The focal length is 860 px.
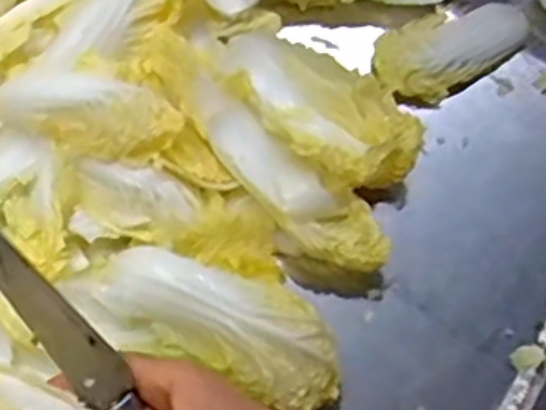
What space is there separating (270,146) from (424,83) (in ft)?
0.377

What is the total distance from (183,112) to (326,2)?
0.141 meters

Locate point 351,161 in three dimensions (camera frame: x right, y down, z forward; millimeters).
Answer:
(47, -27, 531)

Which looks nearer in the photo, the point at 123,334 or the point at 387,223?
the point at 123,334

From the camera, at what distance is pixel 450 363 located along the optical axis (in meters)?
0.534

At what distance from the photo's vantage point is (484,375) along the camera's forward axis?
536 mm

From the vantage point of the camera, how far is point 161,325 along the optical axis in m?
0.493

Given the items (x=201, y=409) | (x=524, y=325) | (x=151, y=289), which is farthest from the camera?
(x=524, y=325)

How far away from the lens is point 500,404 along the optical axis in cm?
53.2

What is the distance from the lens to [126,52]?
53.4 centimetres

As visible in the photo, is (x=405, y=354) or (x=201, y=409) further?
(x=405, y=354)

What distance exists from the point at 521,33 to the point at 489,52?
3.4 cm

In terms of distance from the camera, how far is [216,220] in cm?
51.2

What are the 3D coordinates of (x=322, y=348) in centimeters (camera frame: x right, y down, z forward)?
(2.6, 7.9, 49.5)

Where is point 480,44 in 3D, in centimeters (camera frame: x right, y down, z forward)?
(13.9, -10.9, 59.2)

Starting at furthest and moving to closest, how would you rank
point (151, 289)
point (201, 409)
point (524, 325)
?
point (524, 325) > point (151, 289) > point (201, 409)

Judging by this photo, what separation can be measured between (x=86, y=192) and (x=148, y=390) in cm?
15.8

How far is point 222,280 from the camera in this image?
19.30 inches

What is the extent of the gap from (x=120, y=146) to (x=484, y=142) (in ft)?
0.787

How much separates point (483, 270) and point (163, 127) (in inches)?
8.43

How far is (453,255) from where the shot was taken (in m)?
0.553

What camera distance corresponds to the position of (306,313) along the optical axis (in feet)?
1.629

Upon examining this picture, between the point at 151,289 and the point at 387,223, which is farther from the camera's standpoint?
the point at 387,223
